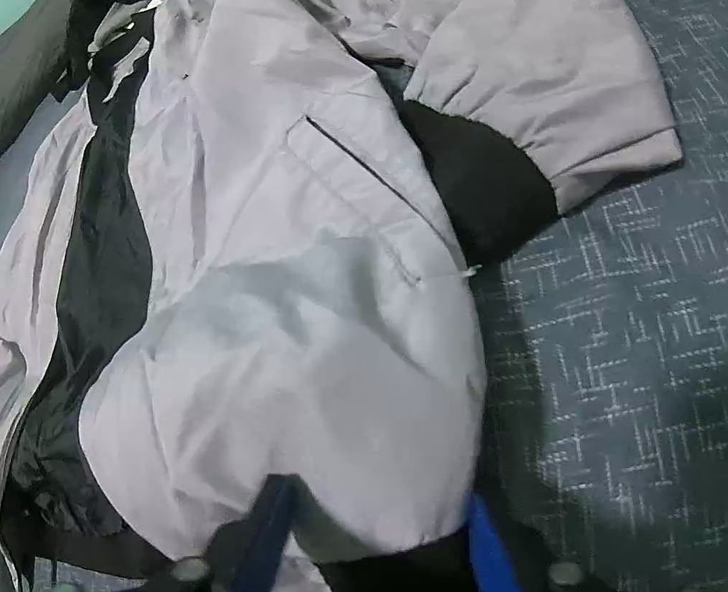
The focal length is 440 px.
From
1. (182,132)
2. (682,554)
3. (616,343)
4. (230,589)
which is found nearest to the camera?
(230,589)

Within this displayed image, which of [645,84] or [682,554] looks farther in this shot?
[645,84]

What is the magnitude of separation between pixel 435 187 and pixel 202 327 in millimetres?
93

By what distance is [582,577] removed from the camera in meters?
0.063

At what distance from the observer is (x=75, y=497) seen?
210 millimetres

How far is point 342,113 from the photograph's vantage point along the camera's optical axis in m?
0.187

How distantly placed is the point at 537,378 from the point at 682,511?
66 millimetres

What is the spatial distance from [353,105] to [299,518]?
0.167m

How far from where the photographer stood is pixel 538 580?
65mm

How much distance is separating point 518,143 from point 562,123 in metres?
0.018

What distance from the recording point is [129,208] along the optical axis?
312mm

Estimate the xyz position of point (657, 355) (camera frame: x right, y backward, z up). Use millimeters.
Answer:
(93, -116, -15)

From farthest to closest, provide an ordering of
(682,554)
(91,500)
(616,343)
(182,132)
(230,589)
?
(182,132) > (91,500) > (616,343) > (682,554) > (230,589)

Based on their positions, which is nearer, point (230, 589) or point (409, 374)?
point (230, 589)

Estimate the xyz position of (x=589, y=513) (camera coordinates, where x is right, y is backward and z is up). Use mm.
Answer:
(69, -108, -64)

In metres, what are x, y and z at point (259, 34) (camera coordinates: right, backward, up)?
(-0.065, -0.237, 0.168)

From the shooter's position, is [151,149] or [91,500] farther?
[151,149]

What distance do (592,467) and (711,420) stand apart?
0.140 feet

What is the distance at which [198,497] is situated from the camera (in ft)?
0.384

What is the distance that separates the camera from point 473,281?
0.528 feet

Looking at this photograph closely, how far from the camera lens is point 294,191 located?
18.3cm

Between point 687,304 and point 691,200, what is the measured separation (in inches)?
1.62

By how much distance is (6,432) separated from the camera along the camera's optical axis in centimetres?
26.5
